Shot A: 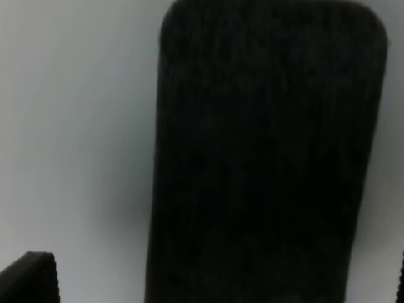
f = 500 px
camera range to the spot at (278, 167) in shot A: 11.8 cm.
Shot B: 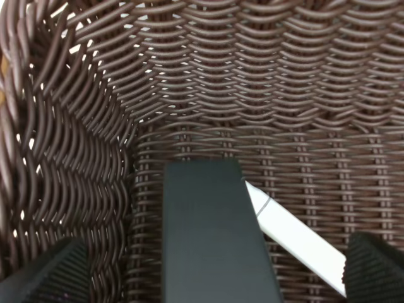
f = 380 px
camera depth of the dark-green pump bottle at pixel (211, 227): 13.0 cm.
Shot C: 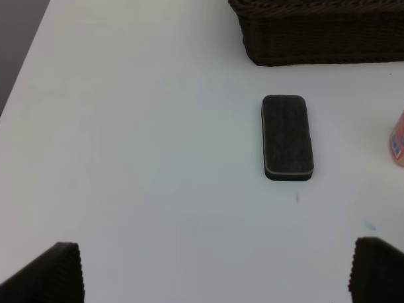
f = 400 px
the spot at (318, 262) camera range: 37.3 cm.
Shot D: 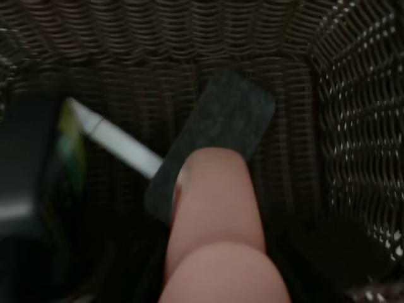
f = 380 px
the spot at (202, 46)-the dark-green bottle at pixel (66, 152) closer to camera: The dark-green bottle at pixel (66, 152).
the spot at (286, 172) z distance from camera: 28.6 cm.
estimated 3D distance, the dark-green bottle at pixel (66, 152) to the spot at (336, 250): 17.4 cm.
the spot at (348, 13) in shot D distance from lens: 24.7 cm.
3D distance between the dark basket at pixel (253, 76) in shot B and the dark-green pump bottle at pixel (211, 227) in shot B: 8.8 cm.
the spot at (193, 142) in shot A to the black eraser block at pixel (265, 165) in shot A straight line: 1.8 cm.
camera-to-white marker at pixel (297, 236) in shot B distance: 18.9 cm.
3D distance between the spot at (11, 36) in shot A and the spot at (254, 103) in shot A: 6.4 cm.
